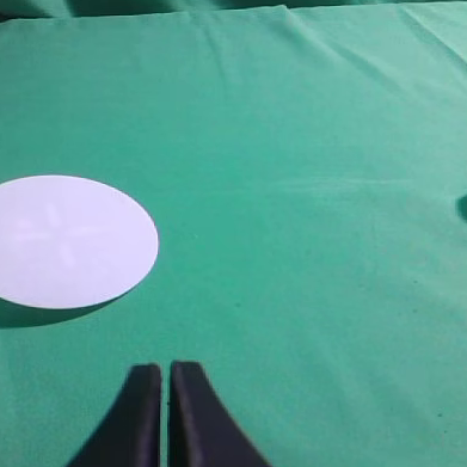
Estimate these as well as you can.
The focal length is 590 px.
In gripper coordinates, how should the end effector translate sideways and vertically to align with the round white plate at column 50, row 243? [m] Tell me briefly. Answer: Move the gripper 0.065m to the left and 0.042m down.
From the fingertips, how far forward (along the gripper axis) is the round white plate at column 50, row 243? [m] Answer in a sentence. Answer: The round white plate at column 50, row 243 lies ahead of the gripper tips, along the gripper axis, by 0.215m.
